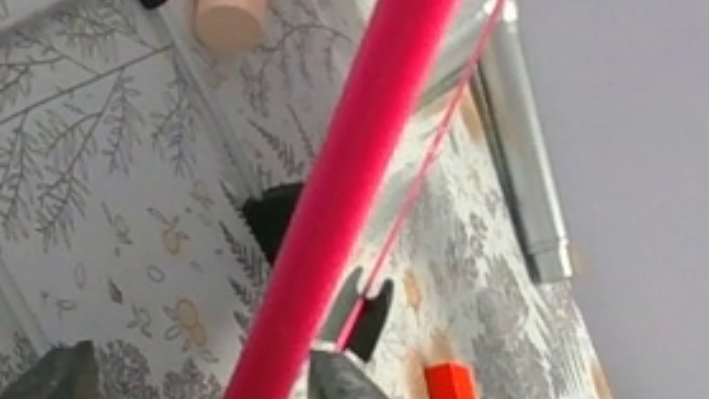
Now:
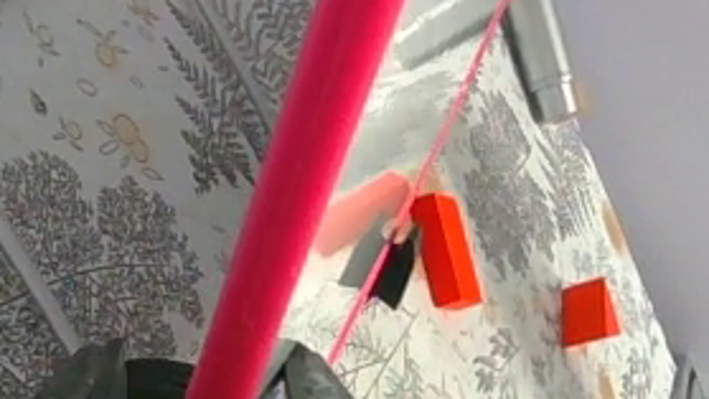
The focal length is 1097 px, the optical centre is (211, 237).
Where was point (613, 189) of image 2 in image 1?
[603, 354]
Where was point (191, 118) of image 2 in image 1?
[242, 299]
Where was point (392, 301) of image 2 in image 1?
out of view
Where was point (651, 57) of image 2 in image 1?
[640, 221]
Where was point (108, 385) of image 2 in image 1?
on the gripper
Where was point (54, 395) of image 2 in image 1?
on the gripper
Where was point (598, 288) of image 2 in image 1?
out of view
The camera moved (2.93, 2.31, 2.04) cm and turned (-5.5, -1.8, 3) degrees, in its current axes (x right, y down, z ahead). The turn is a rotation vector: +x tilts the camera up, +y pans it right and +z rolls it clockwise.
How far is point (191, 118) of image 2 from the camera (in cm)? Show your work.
In image 1: (242, 299)
Lens distortion: small
With the camera's turn undone = (242, 299) rotated by (5.5, 1.8, -3) degrees = (277, 191)
Disparity in x = 277 − 191 = 86 px
Pixels from centre = 277 − 211 = 66 px
Depth = (focal length × move right − pixels from centre × move ahead) / disparity = (1097 × 2.93 − 66 × 2.04) / 86 = (3214.21 − 134.64) / 86 = 3079.57 / 86 = 35.8 cm
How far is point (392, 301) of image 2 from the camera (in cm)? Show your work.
In image 1: out of view, so can't triangulate
Estimated depth ≈ 44.3 cm
